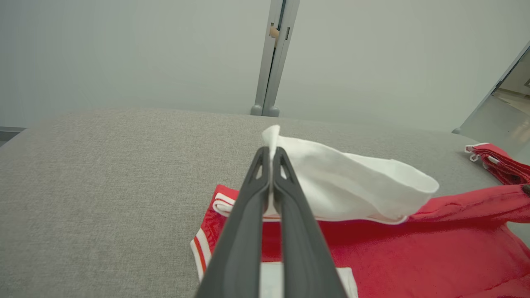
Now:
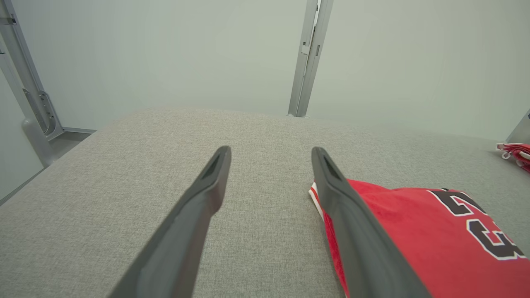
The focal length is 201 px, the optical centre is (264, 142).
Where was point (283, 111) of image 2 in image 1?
[248, 101]
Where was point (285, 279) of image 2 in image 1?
out of view
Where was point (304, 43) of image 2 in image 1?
[271, 24]
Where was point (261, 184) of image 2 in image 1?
hidden
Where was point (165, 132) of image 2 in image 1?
[92, 156]
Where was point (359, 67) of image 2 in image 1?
[331, 54]
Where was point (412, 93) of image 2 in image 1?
[381, 82]
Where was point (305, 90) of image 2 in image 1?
[273, 78]
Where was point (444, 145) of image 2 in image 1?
[418, 146]
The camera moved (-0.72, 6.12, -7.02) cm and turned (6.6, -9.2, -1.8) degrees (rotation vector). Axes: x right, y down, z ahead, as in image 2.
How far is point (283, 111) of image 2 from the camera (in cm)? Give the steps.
Match in image 1: (248, 101)
Lens distortion: small
Corrected for the turn = (248, 101) rotated by (-6.6, 9.2, 1.8) degrees = (281, 125)
Parallax in y = 125 − 111 = 14 px
Pixels from centre = 125 − 142 = -17 px
Depth = (focal length × move down − pixels from centre × move ahead) ÷ parallax = (201 × 6.12 − (-17) × (-7.02)) ÷ 14 = (1230.12 − 119.34) ÷ 14 = 1110.78 ÷ 14 = 79.3 cm
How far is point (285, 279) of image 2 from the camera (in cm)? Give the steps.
Match in image 1: out of view, so can't triangulate
Depth by eye ≈ 18.0 cm
